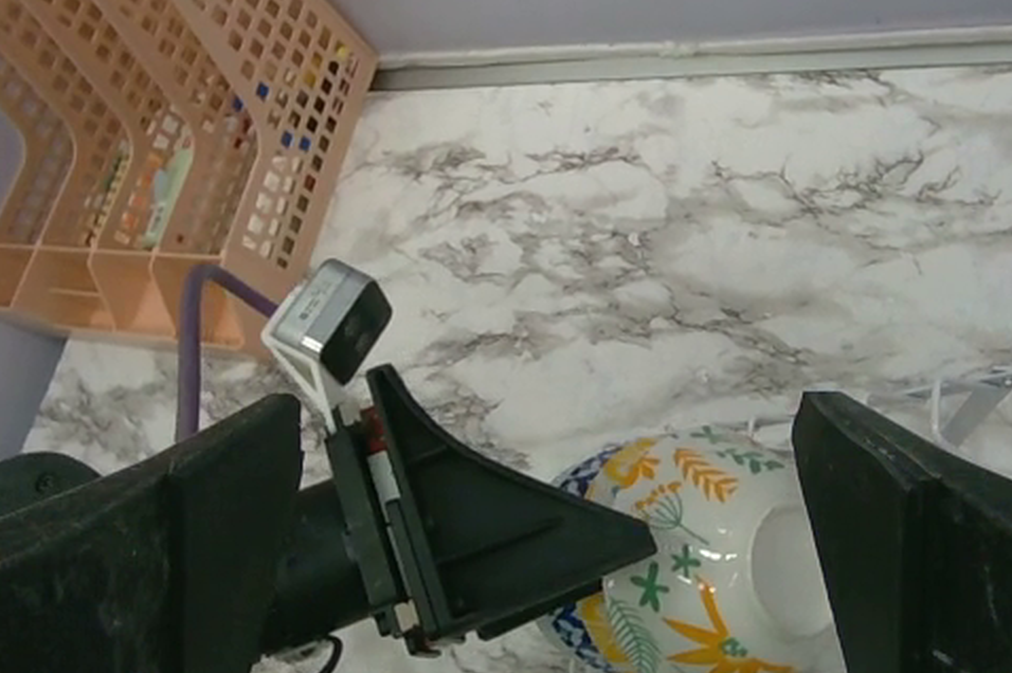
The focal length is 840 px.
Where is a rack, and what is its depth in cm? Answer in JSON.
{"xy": [181, 85], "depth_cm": 70.3}
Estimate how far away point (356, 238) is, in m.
0.74
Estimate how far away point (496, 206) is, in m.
0.69
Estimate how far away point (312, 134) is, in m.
0.75
